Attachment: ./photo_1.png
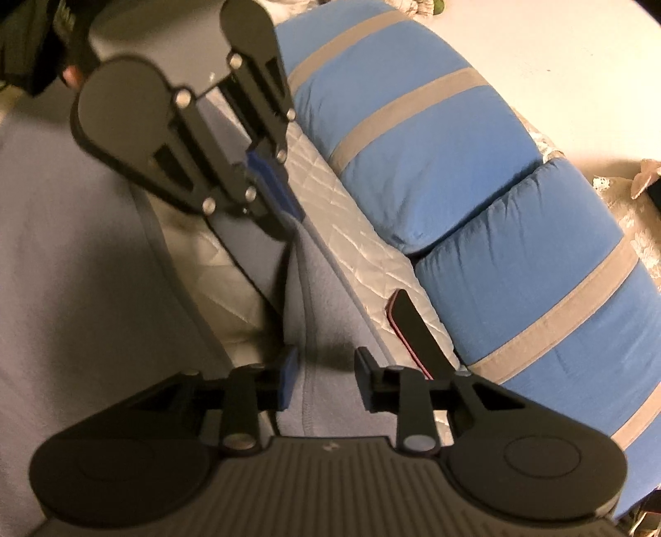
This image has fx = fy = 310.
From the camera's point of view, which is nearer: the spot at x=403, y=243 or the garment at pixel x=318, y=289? the garment at pixel x=318, y=289
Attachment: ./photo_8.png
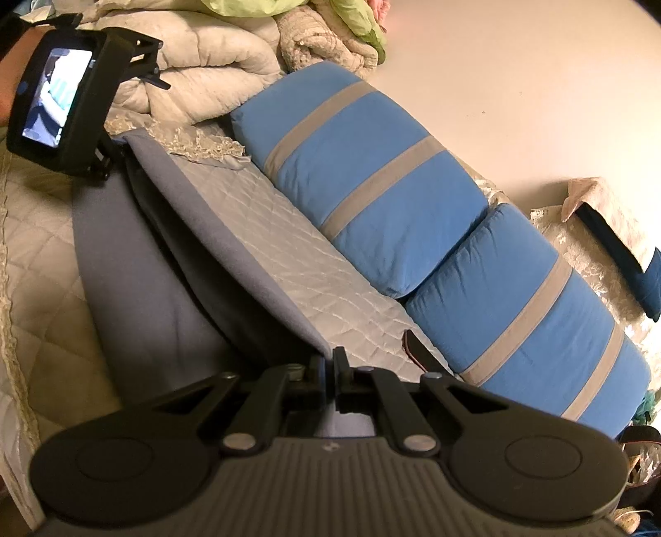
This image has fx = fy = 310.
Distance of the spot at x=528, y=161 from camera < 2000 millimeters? yes
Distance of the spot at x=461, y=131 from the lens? approx. 858 millimeters
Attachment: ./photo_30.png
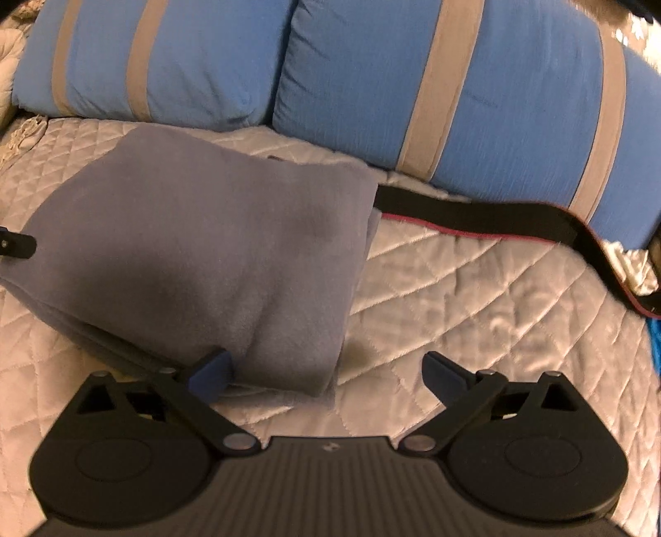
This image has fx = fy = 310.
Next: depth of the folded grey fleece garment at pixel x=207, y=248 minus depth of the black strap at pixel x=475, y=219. approx. -130 millimeters
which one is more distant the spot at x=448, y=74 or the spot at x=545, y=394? the spot at x=448, y=74
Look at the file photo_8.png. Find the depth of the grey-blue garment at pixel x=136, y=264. approx. 194 millimeters
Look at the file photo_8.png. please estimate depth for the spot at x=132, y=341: approx. 156 millimeters
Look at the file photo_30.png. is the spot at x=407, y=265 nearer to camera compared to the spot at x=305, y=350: no
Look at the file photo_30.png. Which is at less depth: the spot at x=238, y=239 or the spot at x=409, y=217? the spot at x=238, y=239
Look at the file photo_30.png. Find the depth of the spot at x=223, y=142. approx. 325 millimeters
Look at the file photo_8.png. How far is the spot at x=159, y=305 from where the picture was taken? approx. 187 millimeters
